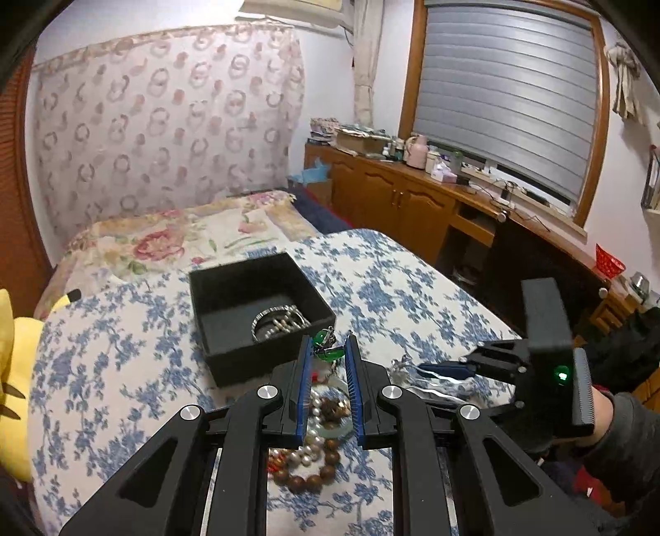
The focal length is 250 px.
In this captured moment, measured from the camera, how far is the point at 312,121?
209.4 centimetres

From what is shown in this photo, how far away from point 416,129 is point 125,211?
2406 mm

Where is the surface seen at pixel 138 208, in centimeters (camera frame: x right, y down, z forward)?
(-151.2, -49.6, 155.0)

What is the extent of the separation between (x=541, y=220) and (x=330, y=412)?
1.595 meters

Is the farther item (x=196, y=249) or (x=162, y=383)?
(x=196, y=249)

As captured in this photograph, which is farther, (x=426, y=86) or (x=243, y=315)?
(x=426, y=86)

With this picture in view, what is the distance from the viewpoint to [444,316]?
0.340m

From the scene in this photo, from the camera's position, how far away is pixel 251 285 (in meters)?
0.311

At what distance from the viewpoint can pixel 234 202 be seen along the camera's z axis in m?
1.333

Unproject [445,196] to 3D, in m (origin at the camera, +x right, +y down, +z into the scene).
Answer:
(0.636, -0.402, 1.260)

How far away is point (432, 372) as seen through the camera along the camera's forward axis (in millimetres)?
223

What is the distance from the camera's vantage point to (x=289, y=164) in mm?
2221

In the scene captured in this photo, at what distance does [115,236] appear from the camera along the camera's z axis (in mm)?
910

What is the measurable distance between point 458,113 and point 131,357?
2064mm

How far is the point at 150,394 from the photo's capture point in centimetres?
18.6

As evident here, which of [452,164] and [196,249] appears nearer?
[196,249]

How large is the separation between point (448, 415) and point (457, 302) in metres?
0.349

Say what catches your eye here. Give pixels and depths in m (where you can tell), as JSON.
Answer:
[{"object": "wooden cabinet", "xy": [413, 202], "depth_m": 1.444}, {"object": "silver chain", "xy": [326, 344]}, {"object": "black open box", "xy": [256, 313], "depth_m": 0.305}, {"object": "yellow plush toy", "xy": [16, 371]}, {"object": "silver bracelet", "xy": [276, 324]}]
